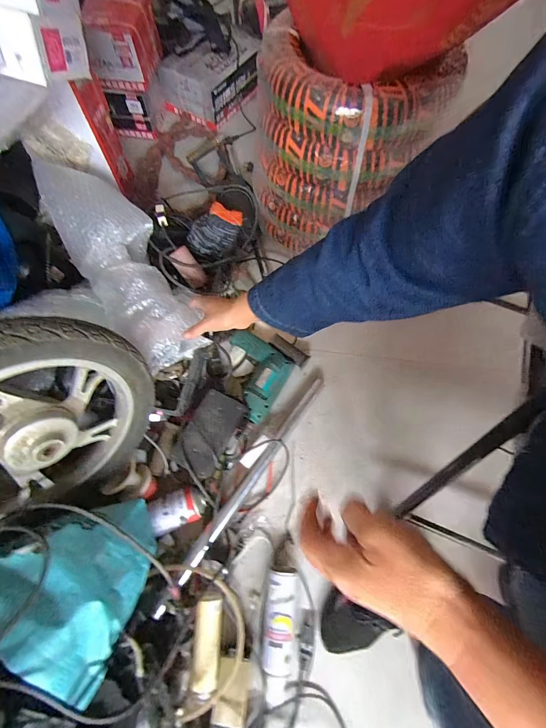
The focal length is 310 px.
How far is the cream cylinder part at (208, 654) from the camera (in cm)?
51.3
